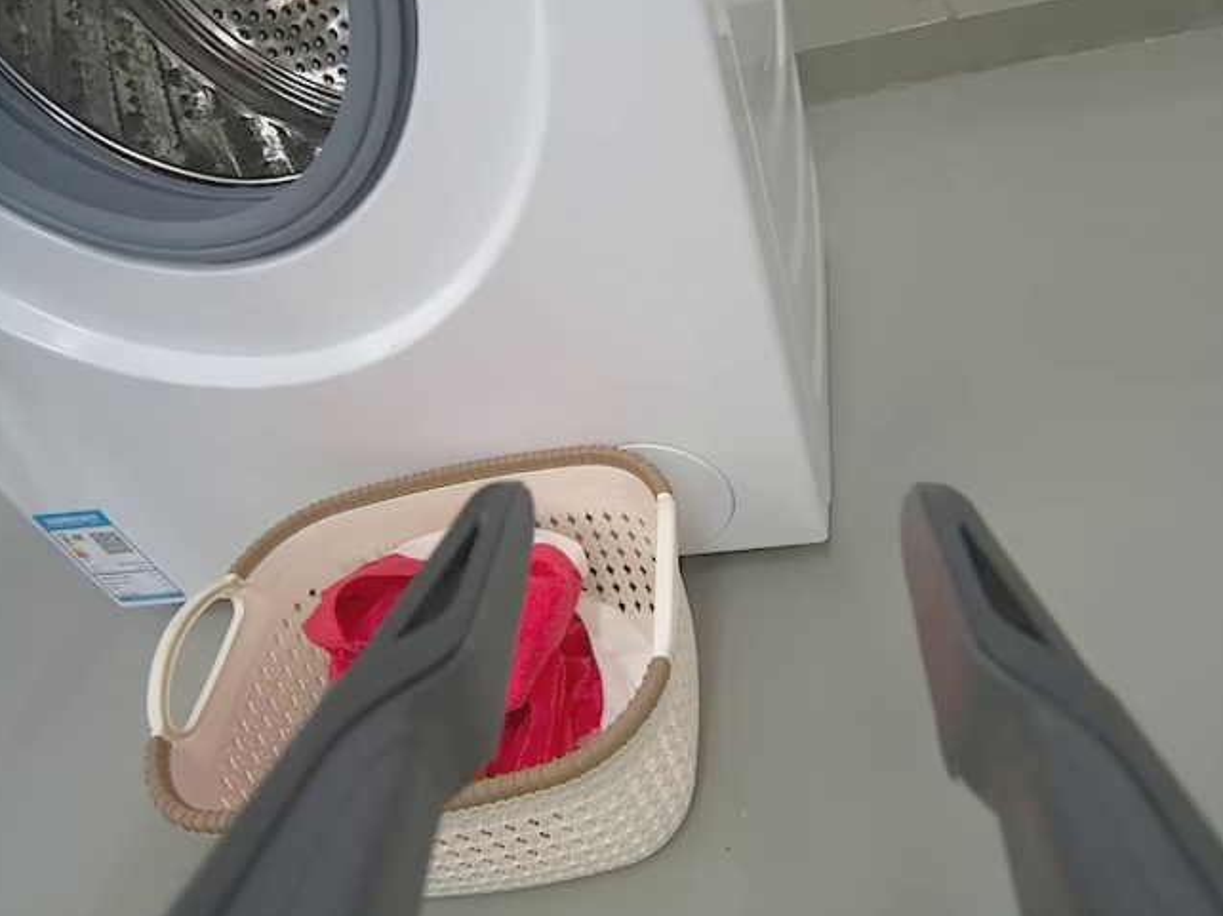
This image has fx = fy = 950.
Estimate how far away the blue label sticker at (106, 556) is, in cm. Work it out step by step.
Physical size ≈ 10.1 cm
Edge pixels: (62, 513), (155, 603)
Size in pixels = √((155 − 62)² + (603 − 513)²) = 129 px
Depth = focal length × physical size / size in pixels = 950 × 10.1 / 129 = 74.4 cm
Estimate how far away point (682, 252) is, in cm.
48.8
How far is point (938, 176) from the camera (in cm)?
100.8
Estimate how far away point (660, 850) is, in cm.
52.6
